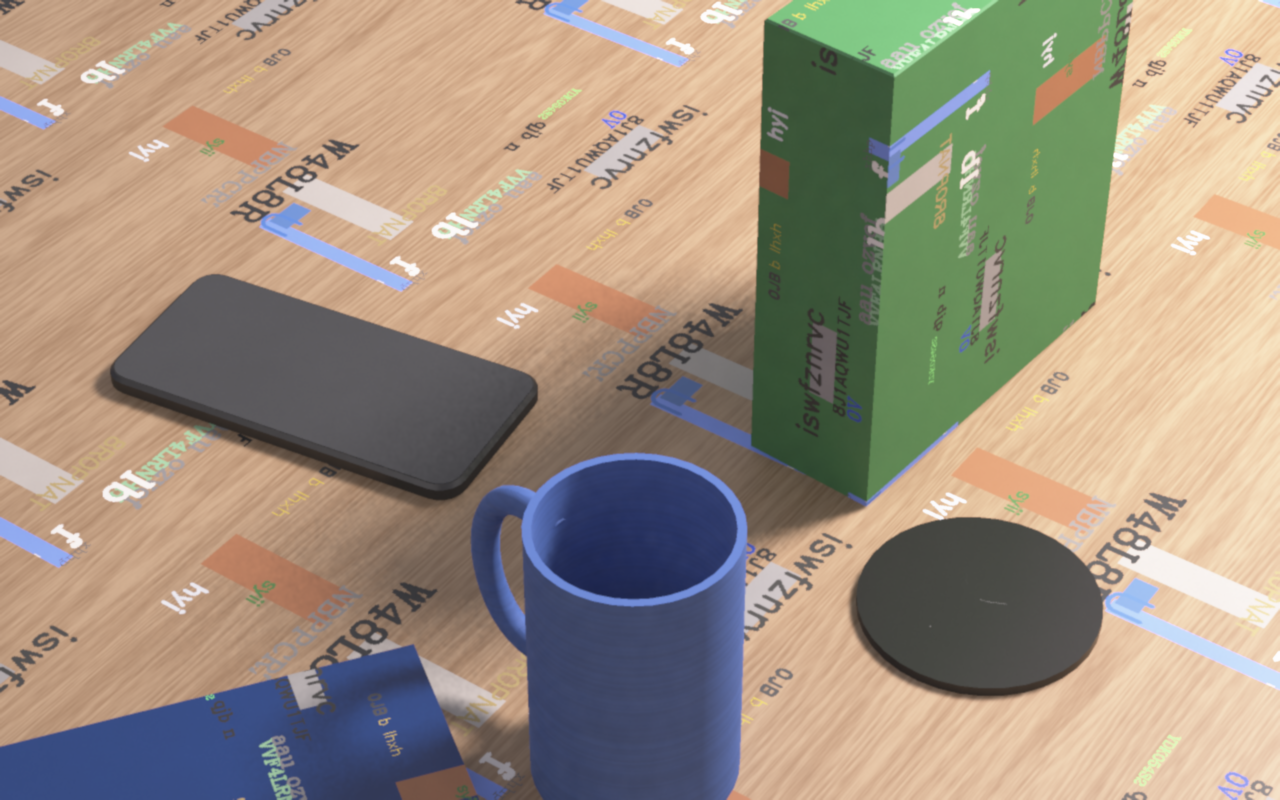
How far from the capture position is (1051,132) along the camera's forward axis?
1.102 meters

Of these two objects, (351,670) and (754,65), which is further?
(754,65)

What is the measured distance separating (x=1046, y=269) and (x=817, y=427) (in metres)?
0.119

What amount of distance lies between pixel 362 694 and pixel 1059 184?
332 millimetres

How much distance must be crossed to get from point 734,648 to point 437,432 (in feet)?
0.711

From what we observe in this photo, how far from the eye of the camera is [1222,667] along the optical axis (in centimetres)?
104.8

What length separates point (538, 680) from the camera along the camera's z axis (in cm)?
96.4

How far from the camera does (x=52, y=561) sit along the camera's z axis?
1091 mm

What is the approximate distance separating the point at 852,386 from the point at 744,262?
0.159 meters

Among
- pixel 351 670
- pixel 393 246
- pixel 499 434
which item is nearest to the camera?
pixel 351 670

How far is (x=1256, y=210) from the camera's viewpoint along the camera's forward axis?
1.255 meters

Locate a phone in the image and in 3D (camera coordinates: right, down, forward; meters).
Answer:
[327,385], at (-0.122, -0.006, 1.155)

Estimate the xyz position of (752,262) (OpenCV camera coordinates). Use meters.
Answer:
(0.047, -0.057, 1.228)

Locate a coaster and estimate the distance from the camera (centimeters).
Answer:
[979, 606], 106.6 centimeters

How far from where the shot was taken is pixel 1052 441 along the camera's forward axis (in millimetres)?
1141

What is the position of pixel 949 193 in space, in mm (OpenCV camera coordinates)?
(110, -74, 1056)

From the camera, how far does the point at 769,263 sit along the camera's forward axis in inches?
42.39

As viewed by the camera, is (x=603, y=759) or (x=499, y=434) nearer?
(x=603, y=759)

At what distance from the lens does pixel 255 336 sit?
1178 mm
